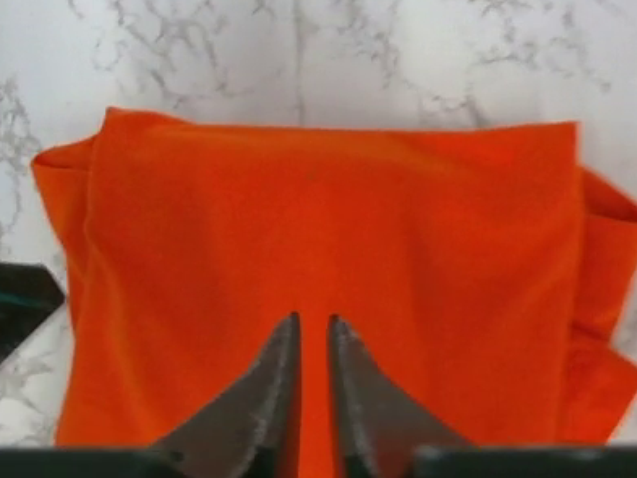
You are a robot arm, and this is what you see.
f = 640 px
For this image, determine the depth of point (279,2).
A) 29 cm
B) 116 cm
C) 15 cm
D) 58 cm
A
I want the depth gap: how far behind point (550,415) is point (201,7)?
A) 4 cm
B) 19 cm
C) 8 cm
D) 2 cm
C
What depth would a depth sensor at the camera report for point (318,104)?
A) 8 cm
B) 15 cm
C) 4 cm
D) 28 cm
D
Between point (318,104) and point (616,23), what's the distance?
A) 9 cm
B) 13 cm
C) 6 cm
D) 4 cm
B
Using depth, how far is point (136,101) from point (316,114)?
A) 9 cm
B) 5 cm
A
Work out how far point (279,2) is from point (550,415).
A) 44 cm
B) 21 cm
B
